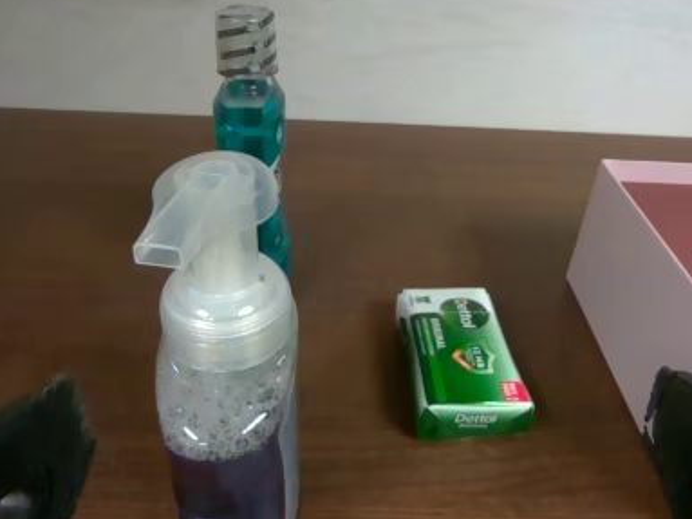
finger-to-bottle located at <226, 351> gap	8 centimeters
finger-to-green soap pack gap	21 centimeters
